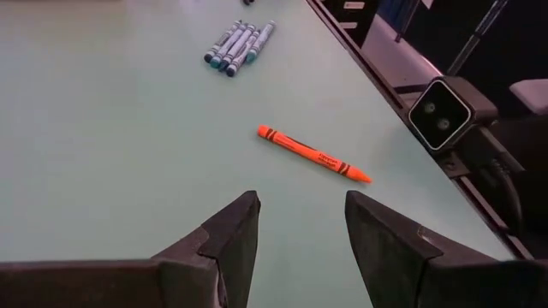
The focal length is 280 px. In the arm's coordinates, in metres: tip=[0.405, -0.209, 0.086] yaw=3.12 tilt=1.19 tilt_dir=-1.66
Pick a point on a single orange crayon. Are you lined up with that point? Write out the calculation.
Single orange crayon: at (312, 155)
Spot straight below the gripper: (277, 275)
Error right in the picture ≈ 0.024 m
Error up in the picture ≈ 0.086 m
Picture right, in the arm's axes = (cos(yaw), sin(yaw)) = (cos(3.12), sin(3.12)) = (-1.000, 0.022)
Picture up, in the arm's axes = (-sin(yaw), cos(yaw)) = (-0.022, -1.000)
Move = error right · picture right + error up · picture up = 0.024 · (-1.000, 0.022) + 0.086 · (-0.022, -1.000) = (-0.026, -0.085) m
New position = tip + move = (0.405, -0.209) + (-0.026, -0.085) = (0.379, -0.294) m
Length of the move = √((-0.026)² + (-0.085)²) = 0.089 m
Lined up (within 0.02 m)? 0.089 ≥ 0.02, so no
